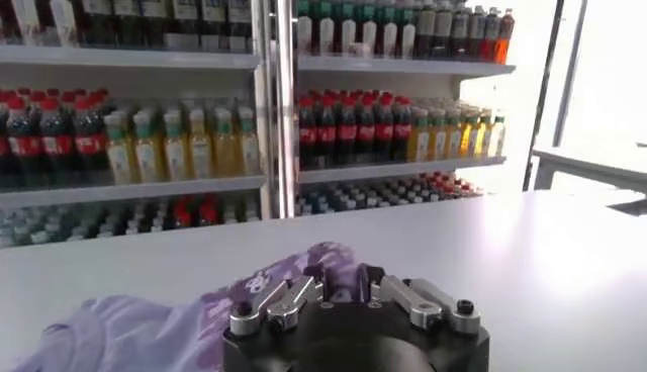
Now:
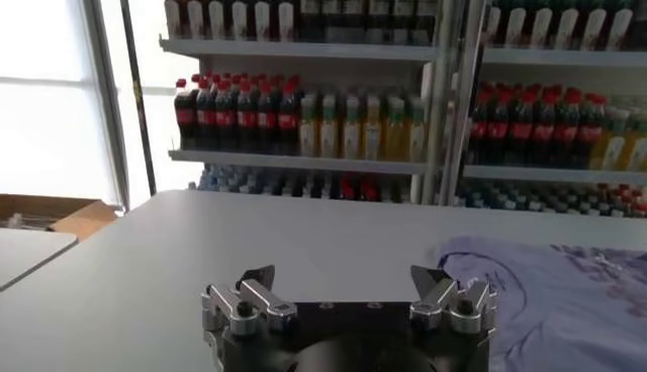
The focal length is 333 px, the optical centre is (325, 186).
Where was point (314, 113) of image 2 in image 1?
[126, 132]
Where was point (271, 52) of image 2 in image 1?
[49, 59]
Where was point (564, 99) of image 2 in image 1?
[379, 102]
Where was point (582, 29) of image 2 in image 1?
[382, 40]
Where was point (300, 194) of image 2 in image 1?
[124, 231]
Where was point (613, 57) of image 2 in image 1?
[409, 64]
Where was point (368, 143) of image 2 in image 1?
[197, 160]
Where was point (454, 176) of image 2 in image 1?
[289, 184]
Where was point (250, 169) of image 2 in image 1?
[54, 209]
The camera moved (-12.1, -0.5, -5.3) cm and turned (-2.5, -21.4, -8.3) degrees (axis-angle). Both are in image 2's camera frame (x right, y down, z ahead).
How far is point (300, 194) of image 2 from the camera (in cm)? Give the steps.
Match in image 1: (124, 231)
Lens distortion: small
With the camera's turn undone = (124, 231) rotated by (2.5, 21.4, 8.3) degrees = (265, 194)
Parallax in x = 265 - 300 = -35 px
Pixels from centre = 265 - 325 = -60 px
Depth = (focal length * move right - pixels from centre * move ahead) / parallax = (333 * (-12.1) - (-60) * (-5.3)) / (-35) = (-4029.3 - 318) / (-35) = -4347.3 / (-35) = 124.2 cm
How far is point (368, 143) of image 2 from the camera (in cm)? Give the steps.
Match in image 1: (197, 160)
Lens distortion: small
With the camera's turn undone = (197, 160) rotated by (2.5, 21.4, 8.3) degrees = (332, 139)
Parallax in x = 332 - 368 = -36 px
Pixels from centre = 332 - 325 = 7 px
Depth = (focal length * move right - pixels from centre * move ahead) / parallax = (333 * (-12.1) - 7 * (-5.3)) / (-36) = (-4029.3 - (-37.1)) / (-36) = -3992.2 / (-36) = 110.9 cm
